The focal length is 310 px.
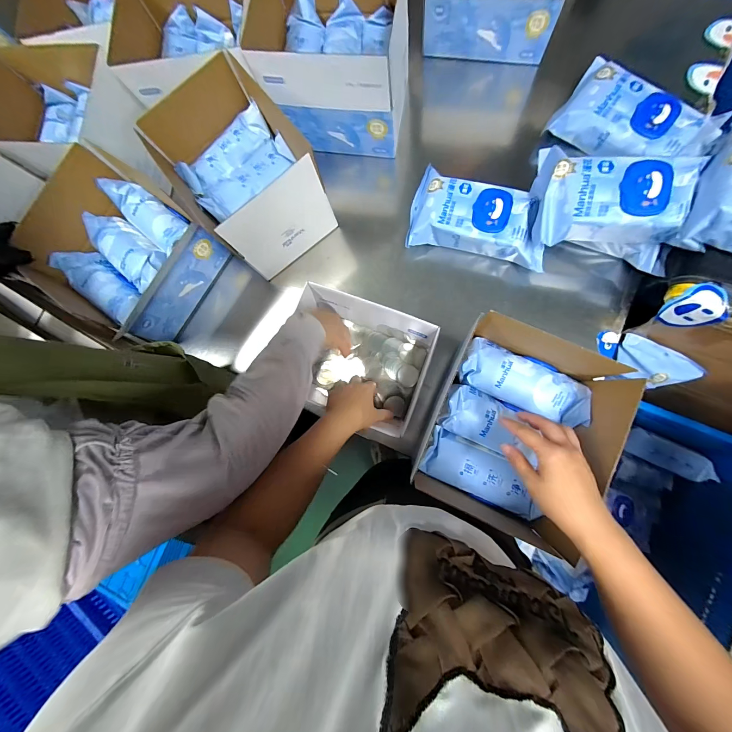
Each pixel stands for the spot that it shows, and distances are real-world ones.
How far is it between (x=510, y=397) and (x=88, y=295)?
78.5cm

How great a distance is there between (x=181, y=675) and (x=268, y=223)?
554 mm

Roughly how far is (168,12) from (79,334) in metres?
0.66

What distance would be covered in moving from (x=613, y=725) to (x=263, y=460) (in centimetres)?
32.4

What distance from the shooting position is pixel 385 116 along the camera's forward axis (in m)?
0.57

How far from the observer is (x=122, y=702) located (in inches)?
5.76

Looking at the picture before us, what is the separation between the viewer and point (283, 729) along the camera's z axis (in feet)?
0.47

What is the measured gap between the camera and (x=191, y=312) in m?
0.68

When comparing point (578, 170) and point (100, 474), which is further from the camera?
point (578, 170)

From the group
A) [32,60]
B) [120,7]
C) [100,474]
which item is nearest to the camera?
[100,474]

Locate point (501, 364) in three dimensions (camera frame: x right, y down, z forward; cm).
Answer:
(20.9, -0.2, 47.9)

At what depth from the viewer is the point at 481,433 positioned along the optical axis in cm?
47.5

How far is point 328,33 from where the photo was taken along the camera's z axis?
0.58m

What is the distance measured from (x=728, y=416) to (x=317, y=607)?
1.14 meters

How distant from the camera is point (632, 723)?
168mm

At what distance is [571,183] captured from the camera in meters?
0.48

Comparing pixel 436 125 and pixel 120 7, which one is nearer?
pixel 120 7

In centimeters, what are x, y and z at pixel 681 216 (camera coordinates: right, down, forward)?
(45.3, -21.5, 44.6)

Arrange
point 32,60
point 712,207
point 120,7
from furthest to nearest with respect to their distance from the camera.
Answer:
point 32,60
point 120,7
point 712,207

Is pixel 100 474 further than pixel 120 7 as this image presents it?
No

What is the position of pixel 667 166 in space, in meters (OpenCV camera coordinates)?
(0.435, -0.287, 0.448)

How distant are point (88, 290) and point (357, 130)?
60.8 centimetres

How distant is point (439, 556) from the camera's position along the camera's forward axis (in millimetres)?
231
